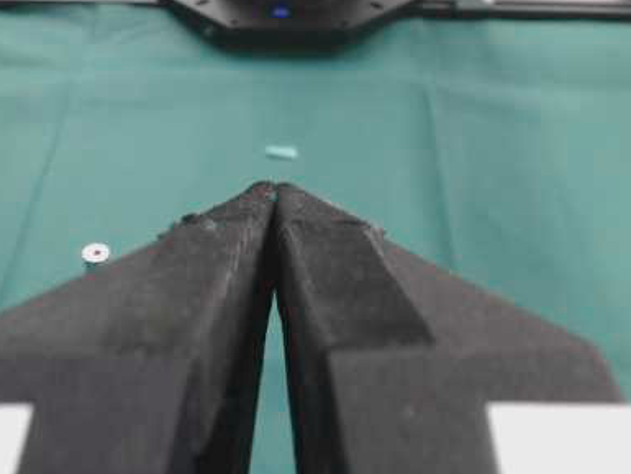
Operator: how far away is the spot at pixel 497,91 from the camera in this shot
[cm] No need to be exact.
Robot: approximately 68 centimetres
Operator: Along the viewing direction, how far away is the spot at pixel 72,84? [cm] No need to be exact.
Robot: approximately 66 centimetres
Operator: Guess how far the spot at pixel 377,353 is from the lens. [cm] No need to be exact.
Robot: approximately 6 centimetres
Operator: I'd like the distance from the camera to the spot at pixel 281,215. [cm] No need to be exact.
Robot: approximately 11 centimetres
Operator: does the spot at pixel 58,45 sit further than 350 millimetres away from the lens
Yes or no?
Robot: yes
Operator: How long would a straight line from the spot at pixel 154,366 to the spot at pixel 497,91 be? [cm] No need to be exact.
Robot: approximately 64 centimetres
